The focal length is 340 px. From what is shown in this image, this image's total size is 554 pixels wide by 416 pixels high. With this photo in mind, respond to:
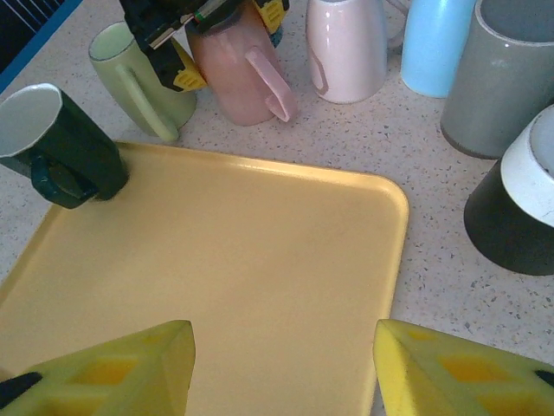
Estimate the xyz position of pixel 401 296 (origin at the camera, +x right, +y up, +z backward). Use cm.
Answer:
(9.6, -6.7, -26.4)

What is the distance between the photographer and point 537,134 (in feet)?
0.614

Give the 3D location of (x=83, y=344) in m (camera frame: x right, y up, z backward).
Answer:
(-0.180, -0.123, -0.311)

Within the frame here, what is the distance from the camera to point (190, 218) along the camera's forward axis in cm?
34.2

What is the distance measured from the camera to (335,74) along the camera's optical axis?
12.98 inches

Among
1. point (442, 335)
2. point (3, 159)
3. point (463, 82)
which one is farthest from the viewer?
point (3, 159)

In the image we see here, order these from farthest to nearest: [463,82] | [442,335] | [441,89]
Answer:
[441,89] > [463,82] > [442,335]

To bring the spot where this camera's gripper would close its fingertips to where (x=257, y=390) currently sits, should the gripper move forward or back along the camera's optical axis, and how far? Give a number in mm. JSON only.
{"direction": "forward", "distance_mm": 165}

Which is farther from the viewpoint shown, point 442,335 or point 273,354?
point 273,354

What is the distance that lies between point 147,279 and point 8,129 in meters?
0.187

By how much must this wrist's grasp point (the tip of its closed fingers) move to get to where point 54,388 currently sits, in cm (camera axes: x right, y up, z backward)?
(-4.1, 0.4, 3.4)

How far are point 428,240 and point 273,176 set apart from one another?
0.503 feet

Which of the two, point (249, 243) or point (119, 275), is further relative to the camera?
point (119, 275)

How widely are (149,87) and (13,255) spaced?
0.250 meters

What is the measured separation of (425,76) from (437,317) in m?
0.221

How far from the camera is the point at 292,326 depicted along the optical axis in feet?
0.894

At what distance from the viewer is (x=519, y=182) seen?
7.70 inches

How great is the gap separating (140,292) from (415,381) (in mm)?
301

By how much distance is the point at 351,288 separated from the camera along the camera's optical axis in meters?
0.274

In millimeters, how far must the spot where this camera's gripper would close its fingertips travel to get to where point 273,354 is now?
190

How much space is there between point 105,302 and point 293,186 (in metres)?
0.213

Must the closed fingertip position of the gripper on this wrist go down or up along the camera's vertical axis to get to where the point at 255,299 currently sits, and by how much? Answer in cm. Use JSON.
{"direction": "down", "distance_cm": 4.0}

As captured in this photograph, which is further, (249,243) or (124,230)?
(124,230)

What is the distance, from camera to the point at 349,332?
260 millimetres

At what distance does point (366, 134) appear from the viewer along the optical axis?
0.337 meters

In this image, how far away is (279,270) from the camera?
296mm

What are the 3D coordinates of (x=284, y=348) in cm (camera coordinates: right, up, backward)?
(0.5, -10.8, -26.6)
